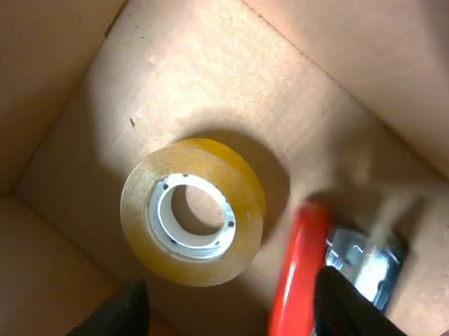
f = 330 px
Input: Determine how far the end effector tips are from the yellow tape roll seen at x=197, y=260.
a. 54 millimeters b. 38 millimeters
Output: b
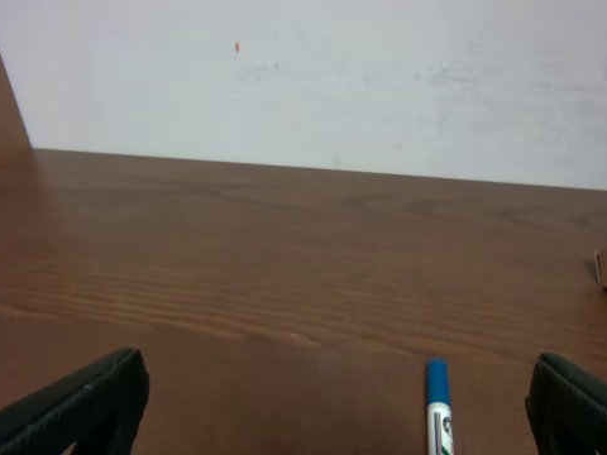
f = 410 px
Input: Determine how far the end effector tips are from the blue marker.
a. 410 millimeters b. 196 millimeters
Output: b
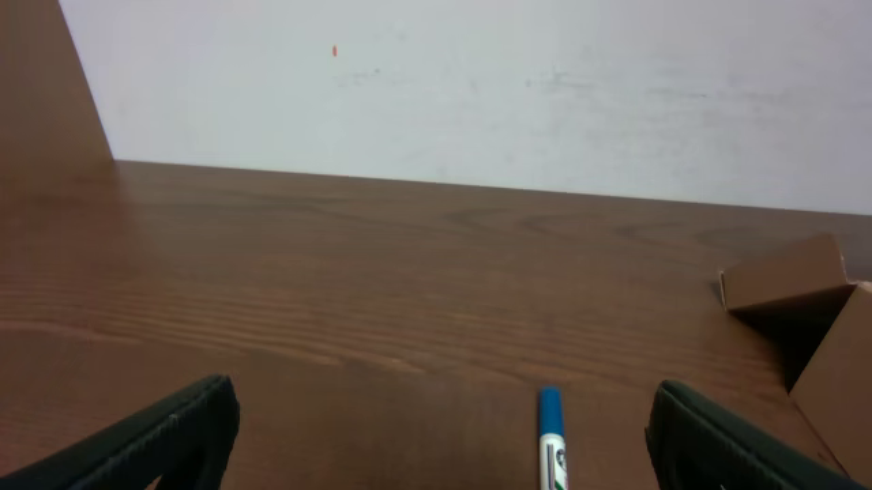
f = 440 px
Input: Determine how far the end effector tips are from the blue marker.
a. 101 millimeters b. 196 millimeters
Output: b
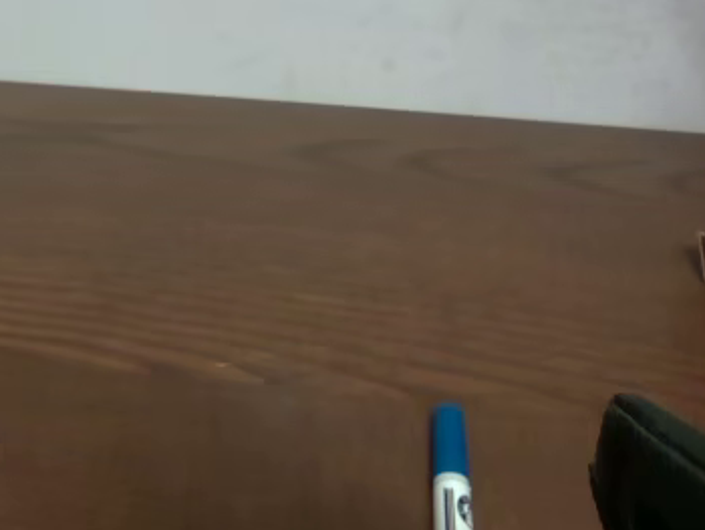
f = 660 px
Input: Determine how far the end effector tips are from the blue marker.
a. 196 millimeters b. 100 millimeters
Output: a
